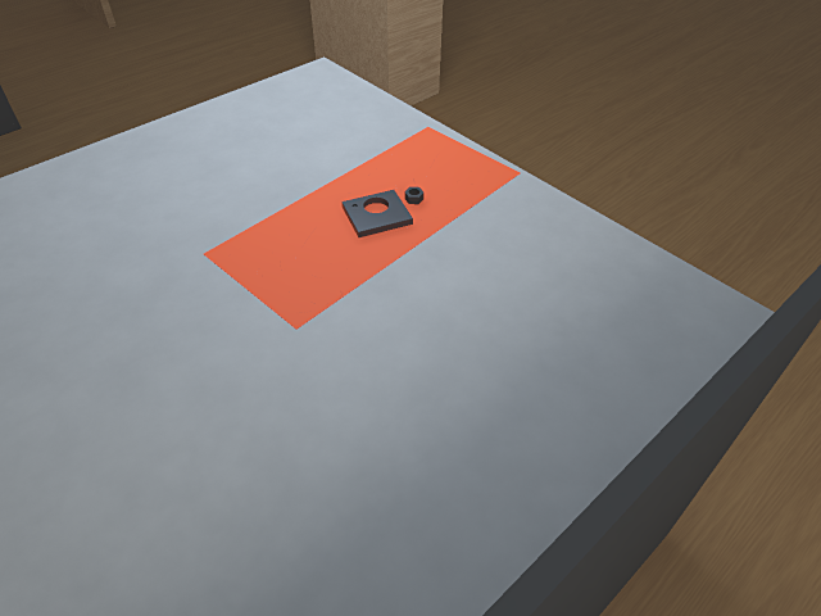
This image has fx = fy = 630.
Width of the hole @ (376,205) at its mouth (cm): 3.8
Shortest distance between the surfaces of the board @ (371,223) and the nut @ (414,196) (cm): 1.1
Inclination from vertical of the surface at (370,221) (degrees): 89
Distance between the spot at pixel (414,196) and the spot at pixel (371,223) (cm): 8.7
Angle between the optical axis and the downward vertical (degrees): 43
